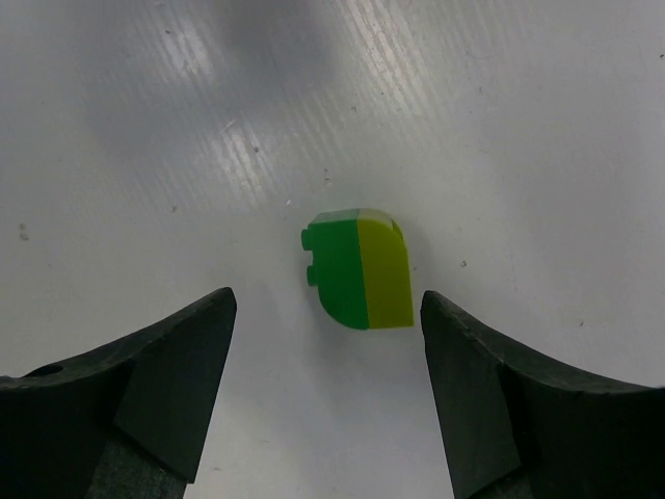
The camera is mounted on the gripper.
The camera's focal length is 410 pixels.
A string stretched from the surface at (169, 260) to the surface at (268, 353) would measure 2.7 inches.
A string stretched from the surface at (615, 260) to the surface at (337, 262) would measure 5.1 inches.
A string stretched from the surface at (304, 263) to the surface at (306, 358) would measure 2.0 inches.
